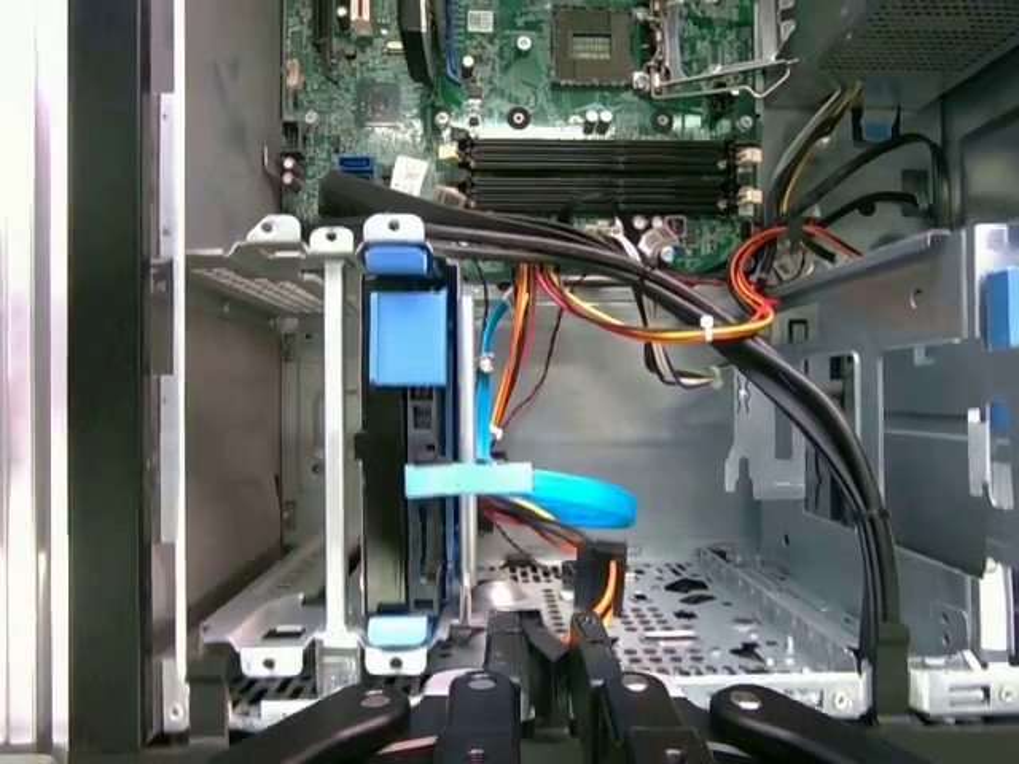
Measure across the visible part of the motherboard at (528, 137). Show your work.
Actual span ≈ 24.2 cm
Endpoints: (284, 137), (755, 137)
Span in pixels = 755 - 284 = 471 px
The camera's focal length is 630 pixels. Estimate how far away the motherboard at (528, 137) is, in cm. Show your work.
Distance = focal length · actual span / span in pixels = 630 · 24.2 / 471 = 32.4 cm
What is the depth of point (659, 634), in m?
0.23
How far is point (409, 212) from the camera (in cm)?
25.0
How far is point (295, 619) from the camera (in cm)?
20.1
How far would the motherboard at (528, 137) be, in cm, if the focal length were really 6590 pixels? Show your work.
Distance = focal length · actual span / span in pixels = 6590 · 24.2 / 471 = 338.6 cm
